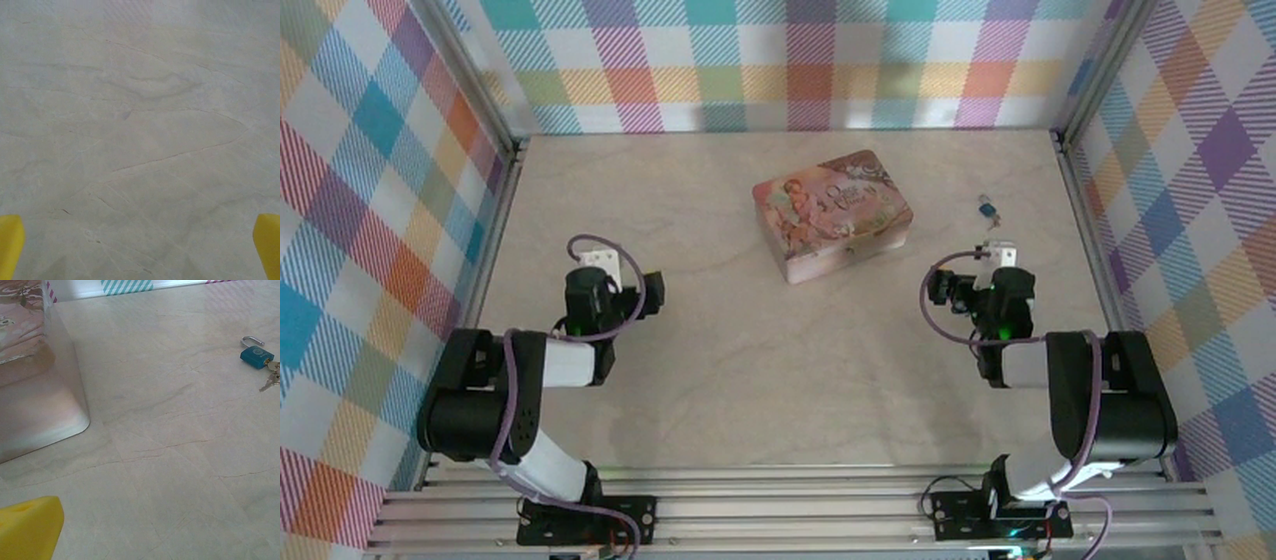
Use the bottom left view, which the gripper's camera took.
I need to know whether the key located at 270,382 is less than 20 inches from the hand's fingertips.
Yes.
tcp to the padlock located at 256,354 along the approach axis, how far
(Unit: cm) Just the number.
17
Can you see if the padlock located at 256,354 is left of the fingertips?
No.
